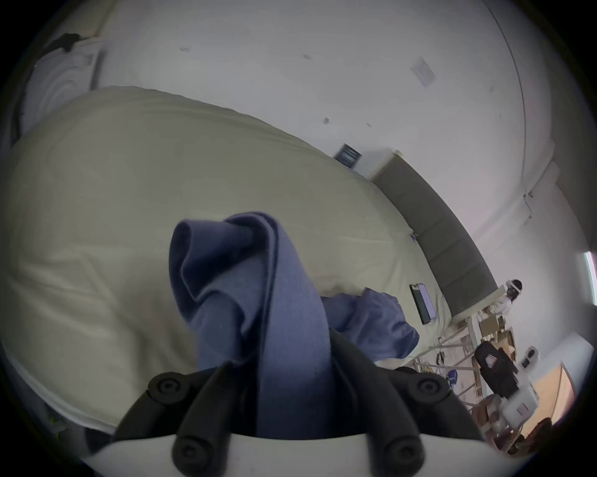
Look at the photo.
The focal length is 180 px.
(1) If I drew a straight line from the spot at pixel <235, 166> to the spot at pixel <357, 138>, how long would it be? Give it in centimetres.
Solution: About 102.4 cm
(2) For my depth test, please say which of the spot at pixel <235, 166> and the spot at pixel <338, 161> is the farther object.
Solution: The spot at pixel <338, 161>
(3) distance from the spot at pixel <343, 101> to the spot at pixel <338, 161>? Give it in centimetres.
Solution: About 44.5 cm
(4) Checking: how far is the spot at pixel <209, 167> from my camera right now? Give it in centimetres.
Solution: About 35.5 cm
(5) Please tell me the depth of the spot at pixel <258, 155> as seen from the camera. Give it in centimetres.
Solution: About 51.3 cm
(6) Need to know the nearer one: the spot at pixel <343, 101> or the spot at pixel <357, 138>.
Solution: The spot at pixel <343, 101>
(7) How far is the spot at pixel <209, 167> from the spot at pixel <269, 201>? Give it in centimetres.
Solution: About 16.6 cm
